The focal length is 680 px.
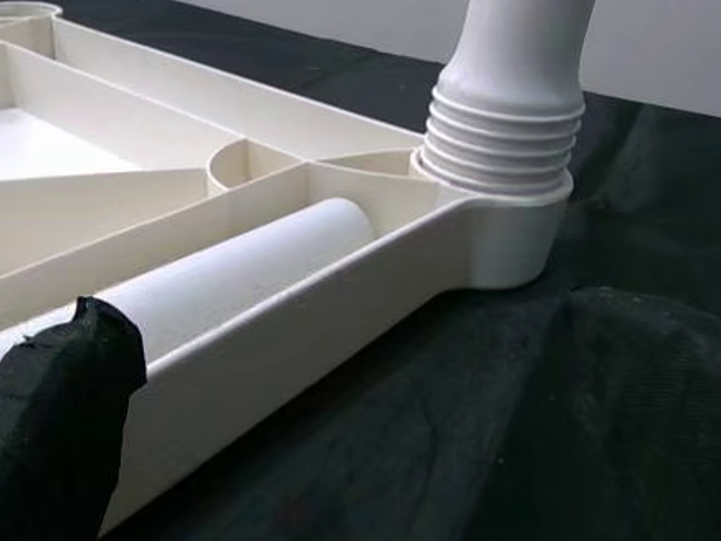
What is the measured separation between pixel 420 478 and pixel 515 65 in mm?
119

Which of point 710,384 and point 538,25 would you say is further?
point 538,25

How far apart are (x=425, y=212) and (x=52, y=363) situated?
157mm

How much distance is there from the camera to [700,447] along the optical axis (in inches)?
2.98

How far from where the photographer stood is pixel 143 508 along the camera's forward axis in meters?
0.141

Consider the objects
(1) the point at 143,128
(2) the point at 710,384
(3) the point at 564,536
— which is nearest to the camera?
(2) the point at 710,384

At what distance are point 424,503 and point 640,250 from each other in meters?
0.162

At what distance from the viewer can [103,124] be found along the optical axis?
30.5 centimetres

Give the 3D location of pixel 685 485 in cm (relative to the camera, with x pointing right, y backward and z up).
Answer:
(3.6, -7.8, -2.4)

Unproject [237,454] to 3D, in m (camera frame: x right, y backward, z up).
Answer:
(-0.028, -0.157, -0.043)

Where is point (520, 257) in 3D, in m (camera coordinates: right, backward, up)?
(0.051, -0.221, 0.004)

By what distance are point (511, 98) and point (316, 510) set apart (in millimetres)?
128

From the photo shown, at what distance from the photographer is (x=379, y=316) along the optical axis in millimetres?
186

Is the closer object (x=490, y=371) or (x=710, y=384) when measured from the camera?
(x=710, y=384)

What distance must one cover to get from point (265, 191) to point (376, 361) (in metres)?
0.068

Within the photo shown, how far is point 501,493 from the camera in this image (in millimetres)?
156

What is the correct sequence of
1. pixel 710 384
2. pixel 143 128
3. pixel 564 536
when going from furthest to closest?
pixel 143 128 → pixel 564 536 → pixel 710 384

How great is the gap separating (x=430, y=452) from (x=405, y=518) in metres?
0.021

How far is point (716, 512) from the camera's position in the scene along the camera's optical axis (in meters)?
0.072

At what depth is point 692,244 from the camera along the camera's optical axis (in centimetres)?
28.3

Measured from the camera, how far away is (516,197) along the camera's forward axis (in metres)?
0.210

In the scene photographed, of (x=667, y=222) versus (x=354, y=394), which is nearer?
(x=354, y=394)

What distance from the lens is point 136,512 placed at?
0.140m
